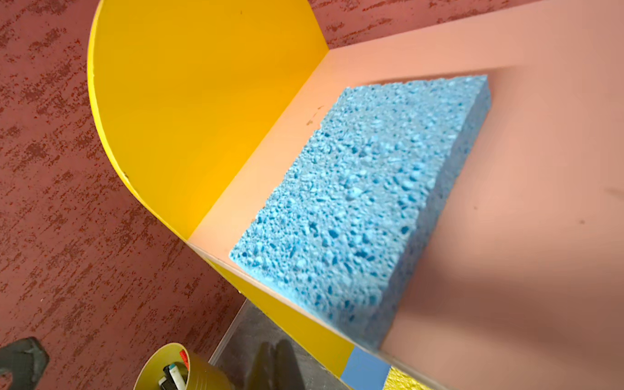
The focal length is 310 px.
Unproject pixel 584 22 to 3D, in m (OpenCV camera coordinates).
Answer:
(0.127, -0.077, 0.163)

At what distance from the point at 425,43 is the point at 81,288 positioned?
573 millimetres

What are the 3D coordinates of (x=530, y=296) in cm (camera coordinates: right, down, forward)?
(6.4, 2.8, 10.3)

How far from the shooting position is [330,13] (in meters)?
0.412

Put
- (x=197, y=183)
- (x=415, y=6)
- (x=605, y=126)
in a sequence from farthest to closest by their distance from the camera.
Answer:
(x=415, y=6), (x=197, y=183), (x=605, y=126)

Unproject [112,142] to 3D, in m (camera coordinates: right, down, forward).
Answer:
(-0.110, -0.027, 0.154)

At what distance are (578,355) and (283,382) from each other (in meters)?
0.076

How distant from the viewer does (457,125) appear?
135 millimetres

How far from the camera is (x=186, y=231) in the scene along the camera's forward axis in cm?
19.6

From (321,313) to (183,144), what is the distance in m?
0.132

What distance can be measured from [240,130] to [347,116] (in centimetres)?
8.3

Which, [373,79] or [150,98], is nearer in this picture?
[150,98]

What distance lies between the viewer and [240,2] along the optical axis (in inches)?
7.99

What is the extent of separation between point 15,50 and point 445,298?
0.564m

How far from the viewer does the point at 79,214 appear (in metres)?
0.450

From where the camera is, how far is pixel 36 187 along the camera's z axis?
40.2 cm

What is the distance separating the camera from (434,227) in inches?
5.04

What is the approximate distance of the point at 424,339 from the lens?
106 mm

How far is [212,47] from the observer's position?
19.1 centimetres

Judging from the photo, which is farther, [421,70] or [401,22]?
[401,22]

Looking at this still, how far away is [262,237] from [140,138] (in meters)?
0.093

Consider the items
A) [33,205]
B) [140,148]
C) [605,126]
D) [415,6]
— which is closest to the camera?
[605,126]

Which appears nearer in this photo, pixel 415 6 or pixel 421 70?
pixel 421 70
